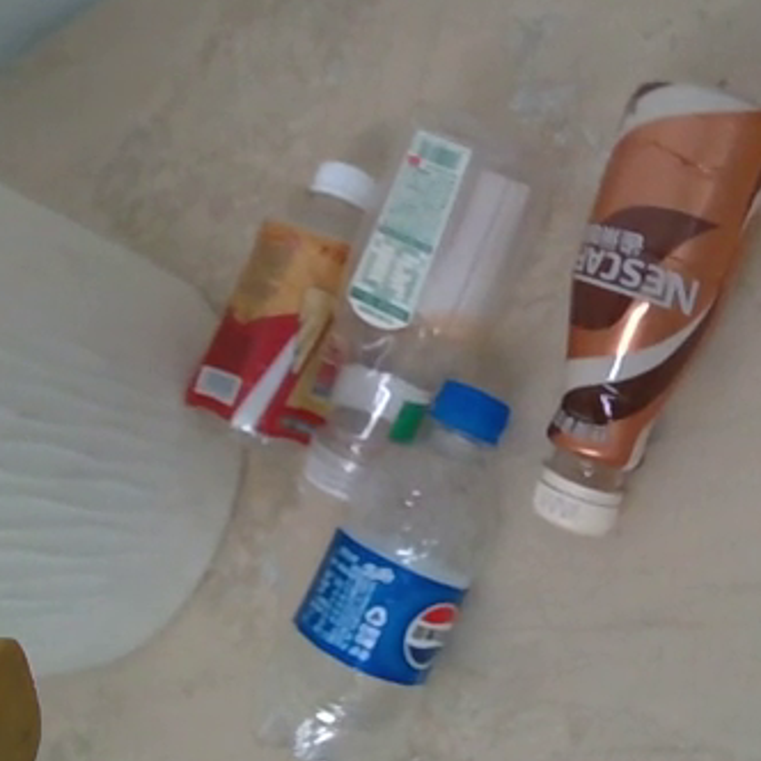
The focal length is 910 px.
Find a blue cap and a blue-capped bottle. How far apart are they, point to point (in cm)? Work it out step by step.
Blue cap: pixel (464, 409), depth ≈ 35.2 cm
Blue-capped bottle: pixel (372, 626), depth ≈ 32.9 cm
Gap in the image plane ≈ 8.5 cm
Depth gap = 35.2 - 32.9 = 2.3 cm
Straight-line distance = √(gap in the image plane² + depth gap²) = √(8.5² + 2.3²) = 8.8 cm
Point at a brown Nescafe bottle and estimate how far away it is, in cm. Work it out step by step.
Position in the image: (693, 159)
Edge pixels: (562, 525), (717, 89)
Apparent span = √((717 - 562)² + (525 - 89)²) = 463 px
Actual span ≈ 16.2 cm
Depth = focal length × actual span / apparent span = 910 × 16.2 / 463 = 31.8 cm
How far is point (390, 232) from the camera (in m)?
0.353
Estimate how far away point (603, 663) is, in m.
0.341
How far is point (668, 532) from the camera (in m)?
0.342
